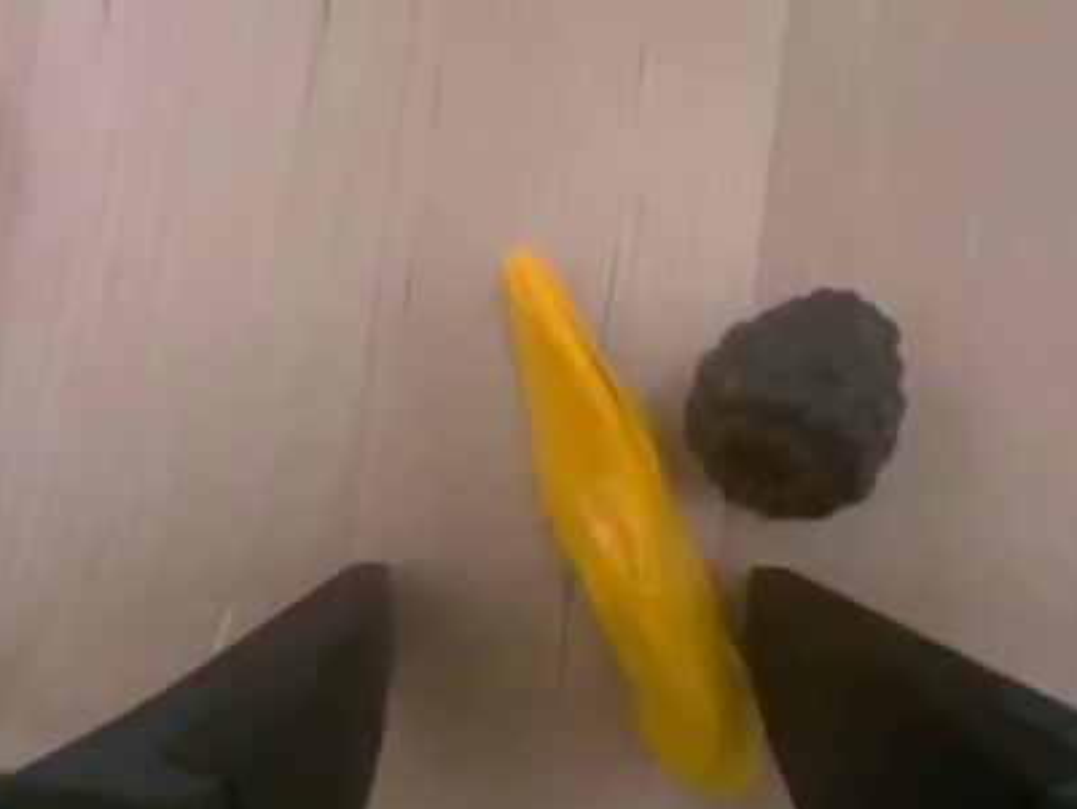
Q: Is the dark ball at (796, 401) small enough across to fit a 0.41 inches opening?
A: No.
